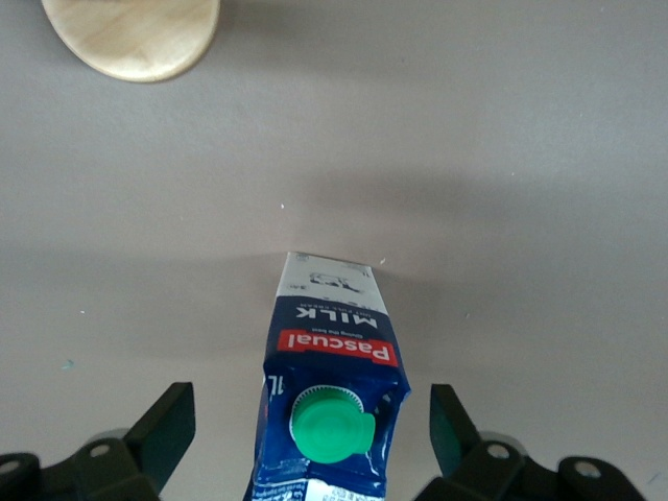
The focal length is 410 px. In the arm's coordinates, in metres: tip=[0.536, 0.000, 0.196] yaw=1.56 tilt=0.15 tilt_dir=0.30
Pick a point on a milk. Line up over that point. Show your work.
Milk: pixel (329, 387)
Spot straight below the gripper: (312, 401)
Offset right in the image ≈ 0.008 m
Offset up in the image ≈ 0.002 m
Image right, in the arm's axes = (cos(yaw), sin(yaw)) = (cos(1.56), sin(1.56)) = (0.011, 1.000)
Image up, in the arm's axes = (-sin(yaw), cos(yaw)) = (-1.000, 0.011)
Move = offset right × image right + offset up × image up = 0.008 × (0.011, 1.000) + 0.002 × (-1.000, 0.011) = (-0.002, 0.008) m
Goal = tip + move = (0.536, 0.000) + (-0.002, 0.008) = (0.534, 0.008) m
Distance to move = √((-0.002)² + 0.008²) = 0.008 m
Lined up before the move (within 0.02 m)? 0.008 < 0.02, so yes
